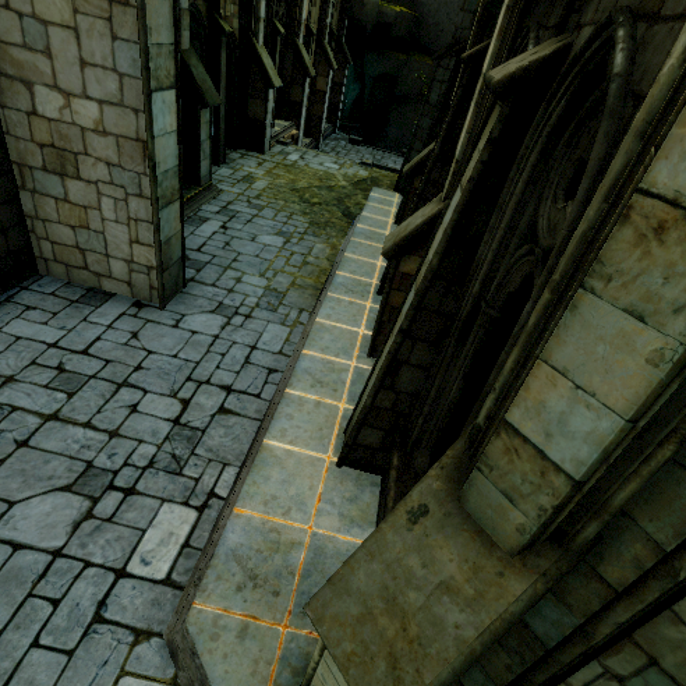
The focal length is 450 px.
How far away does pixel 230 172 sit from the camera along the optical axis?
16073 millimetres

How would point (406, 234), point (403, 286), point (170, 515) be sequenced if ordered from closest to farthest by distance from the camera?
point (170, 515)
point (406, 234)
point (403, 286)

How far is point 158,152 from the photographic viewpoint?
7.26 metres

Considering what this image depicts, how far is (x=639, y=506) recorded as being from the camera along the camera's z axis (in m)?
1.81

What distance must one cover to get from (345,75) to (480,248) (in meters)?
33.7

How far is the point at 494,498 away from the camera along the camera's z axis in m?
2.06

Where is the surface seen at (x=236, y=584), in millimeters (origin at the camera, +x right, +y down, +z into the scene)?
(-1099, 2499, 4444)

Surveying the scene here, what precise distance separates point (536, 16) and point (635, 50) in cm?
327

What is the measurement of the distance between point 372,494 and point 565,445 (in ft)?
14.1

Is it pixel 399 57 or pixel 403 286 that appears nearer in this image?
pixel 403 286

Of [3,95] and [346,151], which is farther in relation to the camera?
[346,151]

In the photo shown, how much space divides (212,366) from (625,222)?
22.8 feet

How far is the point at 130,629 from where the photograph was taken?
13.8 ft

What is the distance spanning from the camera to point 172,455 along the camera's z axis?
595 centimetres

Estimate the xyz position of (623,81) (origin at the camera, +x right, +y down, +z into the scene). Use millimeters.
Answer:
(1267, -1170, 2085)

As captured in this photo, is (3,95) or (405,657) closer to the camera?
(405,657)

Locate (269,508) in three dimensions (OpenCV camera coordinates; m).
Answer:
(-0.88, 1.99, 5.24)

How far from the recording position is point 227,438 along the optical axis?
636 cm

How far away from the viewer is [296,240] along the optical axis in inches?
490

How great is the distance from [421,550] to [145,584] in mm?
3675

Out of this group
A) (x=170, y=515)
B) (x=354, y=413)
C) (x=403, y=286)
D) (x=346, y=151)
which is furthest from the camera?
(x=346, y=151)

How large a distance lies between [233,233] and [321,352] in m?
5.62

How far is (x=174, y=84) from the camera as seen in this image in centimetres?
730
